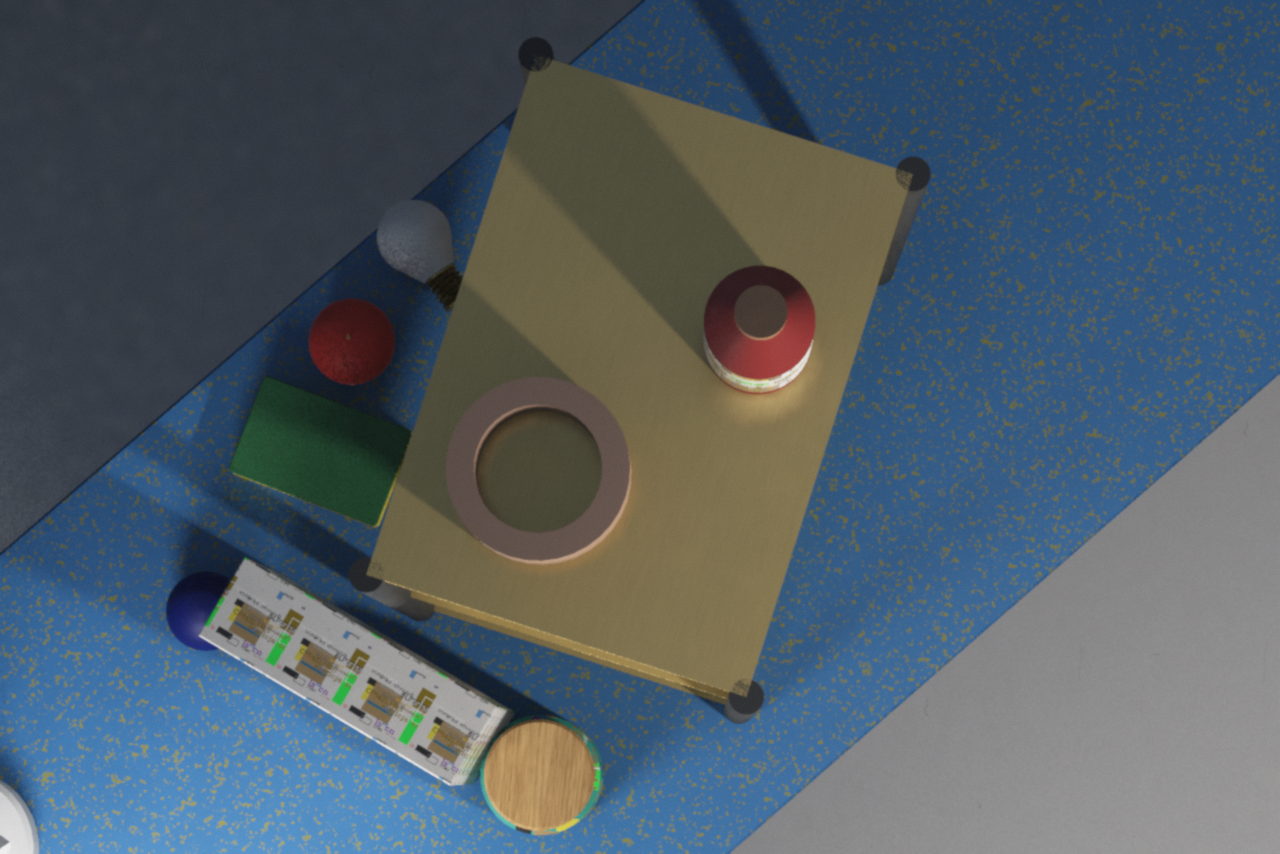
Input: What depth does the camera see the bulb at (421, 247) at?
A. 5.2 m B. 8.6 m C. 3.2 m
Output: C. 3.2 m
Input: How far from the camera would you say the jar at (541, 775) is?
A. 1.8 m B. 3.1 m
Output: B. 3.1 m
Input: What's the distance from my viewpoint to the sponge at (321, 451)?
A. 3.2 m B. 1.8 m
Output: A. 3.2 m
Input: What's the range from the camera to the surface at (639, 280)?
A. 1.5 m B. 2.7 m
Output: B. 2.7 m
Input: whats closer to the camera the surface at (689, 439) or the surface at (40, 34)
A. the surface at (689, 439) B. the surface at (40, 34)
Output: A. the surface at (689, 439)
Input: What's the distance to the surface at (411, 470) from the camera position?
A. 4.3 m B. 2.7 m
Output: B. 2.7 m
